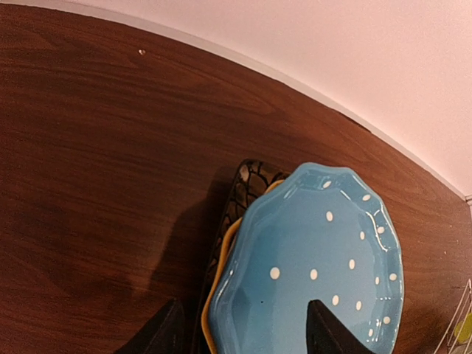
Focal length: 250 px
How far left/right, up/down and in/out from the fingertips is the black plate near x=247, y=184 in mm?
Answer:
2 millimetres to the right, 13 millimetres up, 99 millimetres forward
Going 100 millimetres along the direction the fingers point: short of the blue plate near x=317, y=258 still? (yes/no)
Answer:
no
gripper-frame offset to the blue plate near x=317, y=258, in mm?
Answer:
51 millimetres to the right, 28 millimetres down, 66 millimetres forward
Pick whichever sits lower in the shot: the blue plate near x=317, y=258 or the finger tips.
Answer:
the finger tips
